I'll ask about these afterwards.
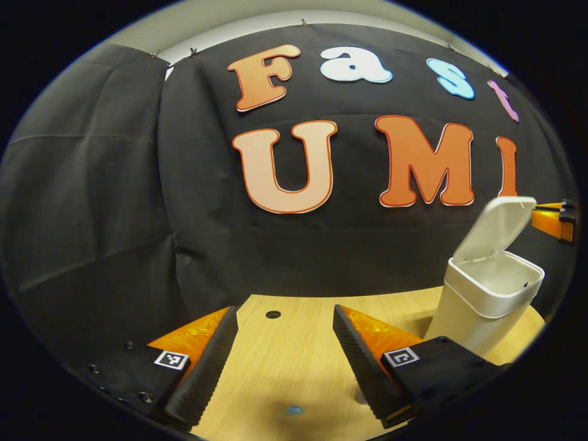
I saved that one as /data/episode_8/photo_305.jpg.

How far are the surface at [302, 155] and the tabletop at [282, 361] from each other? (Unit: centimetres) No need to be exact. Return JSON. {"estimate_cm": 62}
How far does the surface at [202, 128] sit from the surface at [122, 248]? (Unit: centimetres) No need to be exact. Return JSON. {"estimate_cm": 52}
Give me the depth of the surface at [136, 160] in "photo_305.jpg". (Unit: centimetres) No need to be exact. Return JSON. {"estimate_cm": 44}
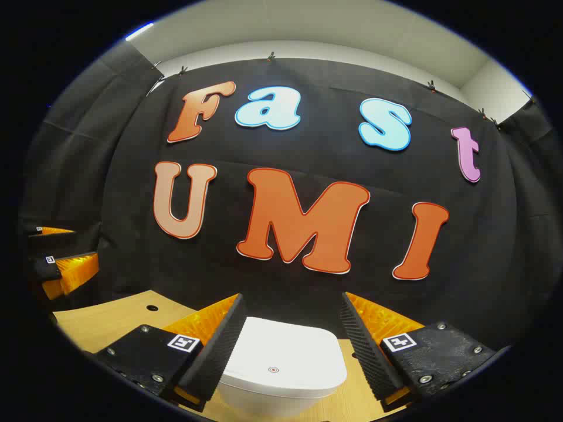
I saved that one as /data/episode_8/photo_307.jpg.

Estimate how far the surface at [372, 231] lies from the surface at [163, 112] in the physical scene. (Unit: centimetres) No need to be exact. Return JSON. {"estimate_cm": 104}
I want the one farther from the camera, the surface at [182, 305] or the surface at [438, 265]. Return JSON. {"estimate": "surface at [182, 305]"}
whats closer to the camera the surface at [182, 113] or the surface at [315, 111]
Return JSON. {"estimate": "surface at [315, 111]"}
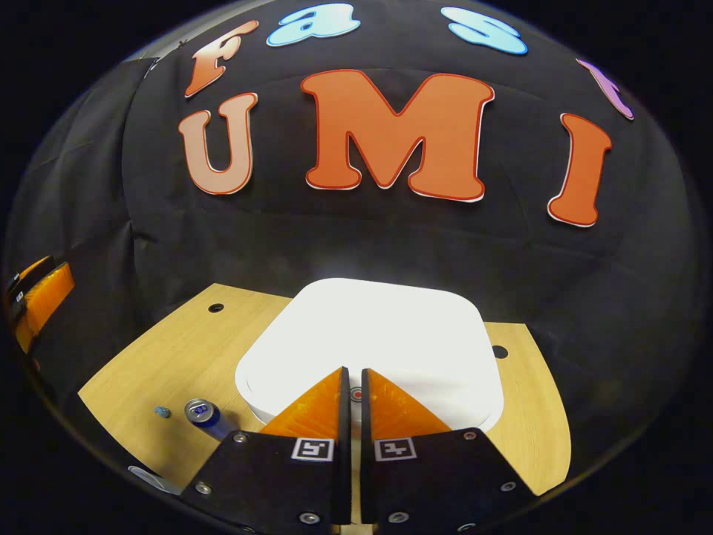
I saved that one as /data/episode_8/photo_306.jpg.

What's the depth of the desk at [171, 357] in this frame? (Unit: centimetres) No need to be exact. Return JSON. {"estimate_cm": 41}
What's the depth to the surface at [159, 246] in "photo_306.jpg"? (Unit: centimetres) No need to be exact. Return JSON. {"estimate_cm": 59}
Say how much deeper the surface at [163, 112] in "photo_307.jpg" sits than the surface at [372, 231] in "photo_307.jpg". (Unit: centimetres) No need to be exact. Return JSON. {"estimate_cm": 15}
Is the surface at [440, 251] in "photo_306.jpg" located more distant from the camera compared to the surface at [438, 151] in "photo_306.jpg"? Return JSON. {"estimate": true}
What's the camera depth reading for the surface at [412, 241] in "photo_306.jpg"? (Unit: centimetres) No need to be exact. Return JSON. {"estimate_cm": 50}
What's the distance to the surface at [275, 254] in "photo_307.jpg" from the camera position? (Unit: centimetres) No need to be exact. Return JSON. {"estimate_cm": 56}
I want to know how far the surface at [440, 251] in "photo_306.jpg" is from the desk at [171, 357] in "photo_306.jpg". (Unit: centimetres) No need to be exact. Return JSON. {"estimate_cm": 70}
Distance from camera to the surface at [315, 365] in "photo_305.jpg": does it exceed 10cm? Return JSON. {"estimate": true}
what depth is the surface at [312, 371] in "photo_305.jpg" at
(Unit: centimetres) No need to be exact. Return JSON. {"estimate_cm": 31}
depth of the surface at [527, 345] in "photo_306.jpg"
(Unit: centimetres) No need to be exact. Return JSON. {"estimate_cm": 47}
